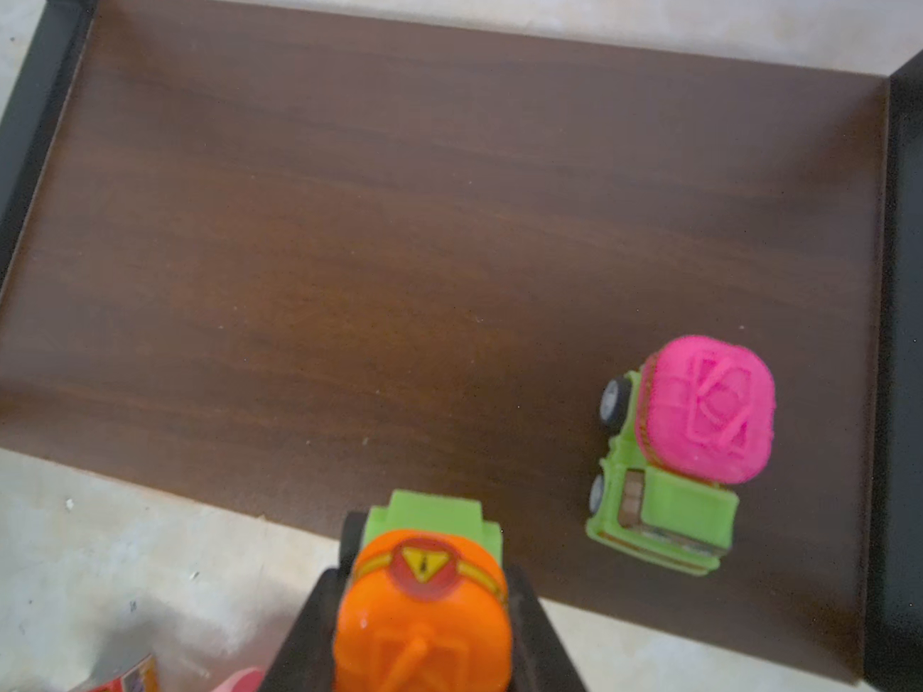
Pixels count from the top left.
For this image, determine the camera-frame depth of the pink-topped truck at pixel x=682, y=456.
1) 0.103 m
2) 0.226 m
1) 0.103 m
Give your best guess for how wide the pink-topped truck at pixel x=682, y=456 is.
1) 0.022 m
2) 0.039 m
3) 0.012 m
2) 0.039 m
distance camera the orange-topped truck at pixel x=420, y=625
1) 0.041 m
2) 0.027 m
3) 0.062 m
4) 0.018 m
3) 0.062 m
